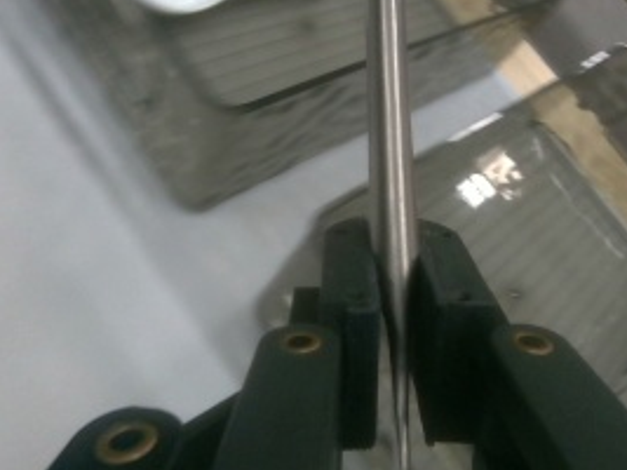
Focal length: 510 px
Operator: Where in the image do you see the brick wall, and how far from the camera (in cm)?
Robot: not in view
